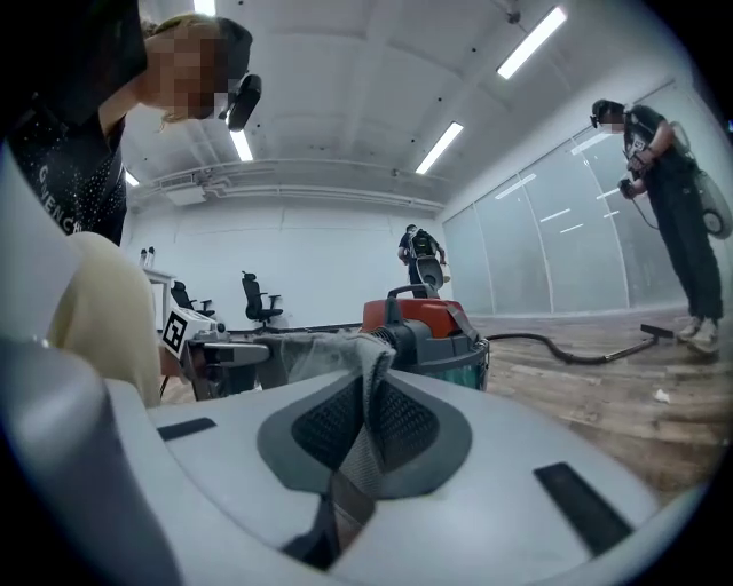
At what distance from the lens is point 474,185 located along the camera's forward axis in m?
3.089

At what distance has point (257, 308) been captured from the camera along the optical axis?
9.142 ft

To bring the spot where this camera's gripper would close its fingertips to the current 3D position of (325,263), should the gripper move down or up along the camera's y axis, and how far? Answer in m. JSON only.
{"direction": "up", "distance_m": 0.586}

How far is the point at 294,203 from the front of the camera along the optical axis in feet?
11.771

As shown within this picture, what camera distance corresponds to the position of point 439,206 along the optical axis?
4056 millimetres

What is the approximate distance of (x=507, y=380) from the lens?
2.250 feet

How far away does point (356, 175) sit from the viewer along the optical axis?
12.486ft

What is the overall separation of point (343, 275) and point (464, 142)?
12.942 ft

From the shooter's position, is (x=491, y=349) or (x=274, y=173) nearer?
(x=491, y=349)

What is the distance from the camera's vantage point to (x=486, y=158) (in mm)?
2645

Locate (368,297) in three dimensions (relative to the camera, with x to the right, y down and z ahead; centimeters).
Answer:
(-2.0, 17.8, 375.2)

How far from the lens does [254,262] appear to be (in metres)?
3.193

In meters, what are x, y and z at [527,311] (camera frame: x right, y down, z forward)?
(2.668, 0.390, 2.304)

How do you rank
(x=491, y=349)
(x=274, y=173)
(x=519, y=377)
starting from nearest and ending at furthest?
(x=519, y=377) → (x=491, y=349) → (x=274, y=173)

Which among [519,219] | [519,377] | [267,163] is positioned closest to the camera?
[519,377]

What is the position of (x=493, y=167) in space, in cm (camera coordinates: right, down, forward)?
(244.6, -239.7, 256.1)

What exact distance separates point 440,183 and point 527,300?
3.596 metres

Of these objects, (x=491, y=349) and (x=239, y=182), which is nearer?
(x=491, y=349)

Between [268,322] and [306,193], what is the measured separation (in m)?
2.701

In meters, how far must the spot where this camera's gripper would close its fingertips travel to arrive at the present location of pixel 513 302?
3.581

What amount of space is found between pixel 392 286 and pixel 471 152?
141.89 inches

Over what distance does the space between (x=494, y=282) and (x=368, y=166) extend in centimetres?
373.4

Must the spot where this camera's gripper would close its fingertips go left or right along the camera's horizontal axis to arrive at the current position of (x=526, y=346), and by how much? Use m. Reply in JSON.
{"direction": "right", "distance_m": 1.295}

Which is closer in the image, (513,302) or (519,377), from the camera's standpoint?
(519,377)

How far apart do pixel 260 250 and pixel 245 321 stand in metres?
1.494

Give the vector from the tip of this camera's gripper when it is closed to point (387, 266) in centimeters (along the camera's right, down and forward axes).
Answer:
(43.7, -58.0, 385.3)

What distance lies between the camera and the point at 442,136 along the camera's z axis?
2.099m
